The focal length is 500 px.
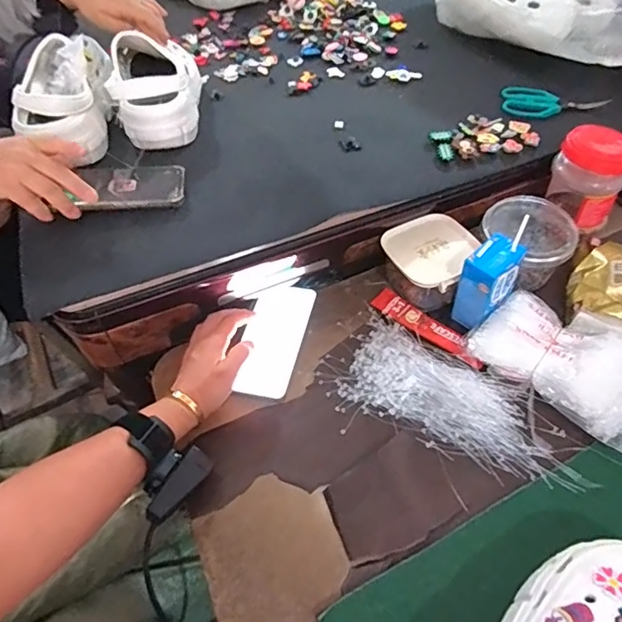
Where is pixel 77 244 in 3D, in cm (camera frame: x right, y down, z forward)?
(-26.1, -7.5, 57.0)

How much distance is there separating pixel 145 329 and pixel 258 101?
1.304ft

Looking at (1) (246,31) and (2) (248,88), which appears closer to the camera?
(2) (248,88)

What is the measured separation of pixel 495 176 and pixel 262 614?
0.563 meters

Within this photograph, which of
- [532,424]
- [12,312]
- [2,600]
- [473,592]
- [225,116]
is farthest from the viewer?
[12,312]

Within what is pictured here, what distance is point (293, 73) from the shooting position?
31.85 inches

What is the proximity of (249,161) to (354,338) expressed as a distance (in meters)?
0.267

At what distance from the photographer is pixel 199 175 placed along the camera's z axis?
63.0cm

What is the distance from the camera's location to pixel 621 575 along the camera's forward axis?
36.7 centimetres

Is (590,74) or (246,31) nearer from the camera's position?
(590,74)

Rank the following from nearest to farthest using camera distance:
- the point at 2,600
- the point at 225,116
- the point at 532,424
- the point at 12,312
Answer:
the point at 2,600 → the point at 532,424 → the point at 225,116 → the point at 12,312

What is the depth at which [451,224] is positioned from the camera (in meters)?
0.639

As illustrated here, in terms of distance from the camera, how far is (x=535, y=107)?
0.718m

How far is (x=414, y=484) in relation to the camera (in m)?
0.492

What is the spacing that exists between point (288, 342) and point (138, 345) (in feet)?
0.573

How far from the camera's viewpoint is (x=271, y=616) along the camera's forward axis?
0.438 m

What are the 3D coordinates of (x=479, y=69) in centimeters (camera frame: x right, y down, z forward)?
(28.3, -40.7, 79.7)

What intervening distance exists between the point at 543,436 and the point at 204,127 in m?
0.594

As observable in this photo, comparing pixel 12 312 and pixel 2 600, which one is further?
pixel 12 312

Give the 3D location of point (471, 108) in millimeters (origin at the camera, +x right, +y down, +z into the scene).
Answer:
(243, -307, 723)

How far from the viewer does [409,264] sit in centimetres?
60.5

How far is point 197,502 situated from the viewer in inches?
19.95

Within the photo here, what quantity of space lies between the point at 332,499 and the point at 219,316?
0.756 ft
